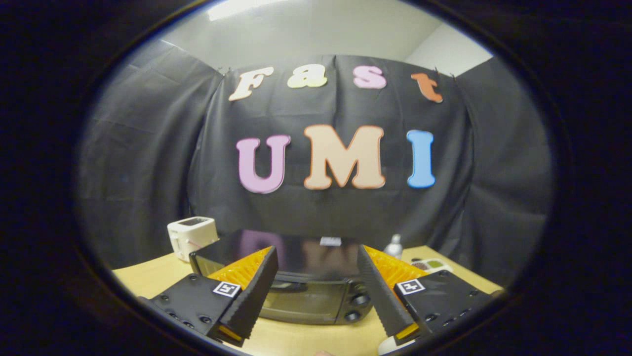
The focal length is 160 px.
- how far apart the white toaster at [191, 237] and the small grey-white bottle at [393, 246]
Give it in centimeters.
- 64.4 cm
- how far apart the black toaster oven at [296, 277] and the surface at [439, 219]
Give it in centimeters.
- 79.6 cm
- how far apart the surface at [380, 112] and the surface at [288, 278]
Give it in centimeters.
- 79.9 cm
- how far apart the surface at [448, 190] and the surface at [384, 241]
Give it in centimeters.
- 43.7 cm
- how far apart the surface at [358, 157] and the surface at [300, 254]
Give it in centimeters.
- 52.4 cm
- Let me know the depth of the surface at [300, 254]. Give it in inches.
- 11.0 in
